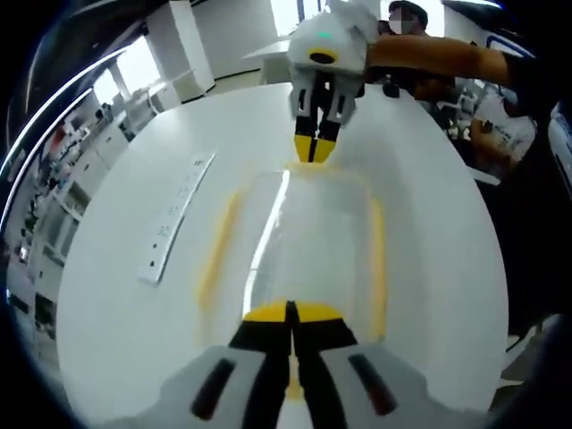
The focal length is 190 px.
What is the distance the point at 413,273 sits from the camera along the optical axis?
190 mm

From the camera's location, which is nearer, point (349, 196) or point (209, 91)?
point (349, 196)

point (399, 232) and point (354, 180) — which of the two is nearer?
point (399, 232)

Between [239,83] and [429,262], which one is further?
[239,83]

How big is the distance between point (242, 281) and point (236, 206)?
0.121 m

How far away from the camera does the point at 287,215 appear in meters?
0.264

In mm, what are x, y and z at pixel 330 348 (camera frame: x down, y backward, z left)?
(50, -56, -15)

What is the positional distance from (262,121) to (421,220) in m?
0.412

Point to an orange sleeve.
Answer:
[438, 58]

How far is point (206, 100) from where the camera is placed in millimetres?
643

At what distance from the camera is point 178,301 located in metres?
0.208

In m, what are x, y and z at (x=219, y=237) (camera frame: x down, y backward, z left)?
(0.034, -0.259, 0.101)

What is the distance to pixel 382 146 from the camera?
12.81 inches

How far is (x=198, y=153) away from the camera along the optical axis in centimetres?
39.5

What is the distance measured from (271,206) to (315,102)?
157mm

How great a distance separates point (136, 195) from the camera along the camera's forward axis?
357mm

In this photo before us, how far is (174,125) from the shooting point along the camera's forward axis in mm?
553

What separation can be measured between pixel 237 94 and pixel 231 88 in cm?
328.9
